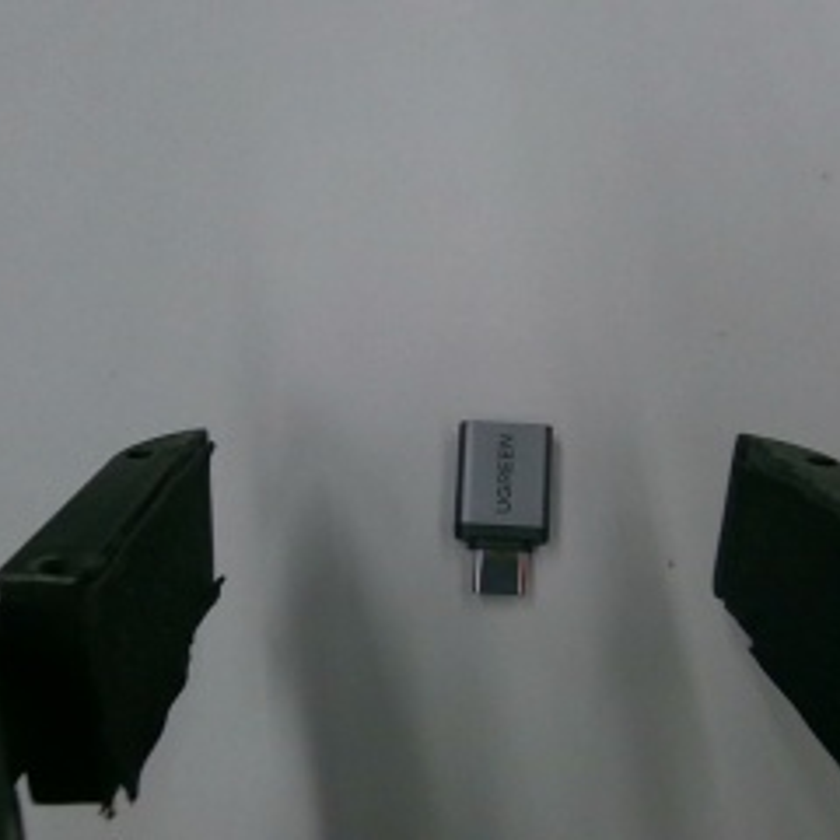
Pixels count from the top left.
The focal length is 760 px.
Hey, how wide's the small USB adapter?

Probably around 14 mm.

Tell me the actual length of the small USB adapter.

26 mm or so.

